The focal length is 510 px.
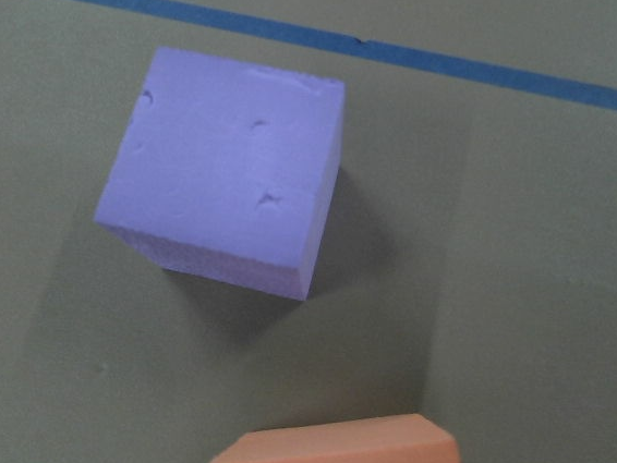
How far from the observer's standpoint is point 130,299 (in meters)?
0.199

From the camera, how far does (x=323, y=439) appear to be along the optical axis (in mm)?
147

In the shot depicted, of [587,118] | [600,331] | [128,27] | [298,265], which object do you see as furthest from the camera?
[128,27]

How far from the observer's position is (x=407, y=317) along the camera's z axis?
0.192m

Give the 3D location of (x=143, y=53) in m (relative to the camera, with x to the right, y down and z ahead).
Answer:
(-0.074, -0.080, 0.228)

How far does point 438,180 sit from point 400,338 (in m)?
0.066

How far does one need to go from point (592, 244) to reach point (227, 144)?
14.5cm

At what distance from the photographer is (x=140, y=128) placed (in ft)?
0.494

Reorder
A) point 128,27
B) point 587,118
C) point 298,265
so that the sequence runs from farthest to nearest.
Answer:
point 128,27 > point 587,118 > point 298,265

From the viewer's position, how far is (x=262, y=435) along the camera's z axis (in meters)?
0.172

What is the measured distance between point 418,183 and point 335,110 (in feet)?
0.225

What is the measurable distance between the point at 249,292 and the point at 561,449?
12.6 centimetres

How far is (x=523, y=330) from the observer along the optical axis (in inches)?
7.42

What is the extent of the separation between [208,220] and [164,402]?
0.279 ft

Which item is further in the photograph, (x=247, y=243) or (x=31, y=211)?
(x=31, y=211)

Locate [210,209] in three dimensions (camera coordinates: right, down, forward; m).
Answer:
(-0.027, -0.006, 0.142)

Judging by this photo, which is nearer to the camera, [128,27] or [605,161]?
[605,161]

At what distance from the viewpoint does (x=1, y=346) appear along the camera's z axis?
19.6 cm

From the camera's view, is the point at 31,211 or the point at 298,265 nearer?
the point at 298,265

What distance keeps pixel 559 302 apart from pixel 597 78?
0.325 ft

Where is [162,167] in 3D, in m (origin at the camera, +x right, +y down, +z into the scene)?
(-0.042, -0.019, 0.147)

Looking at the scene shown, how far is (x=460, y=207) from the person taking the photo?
202mm

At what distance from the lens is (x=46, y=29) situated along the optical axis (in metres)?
0.234
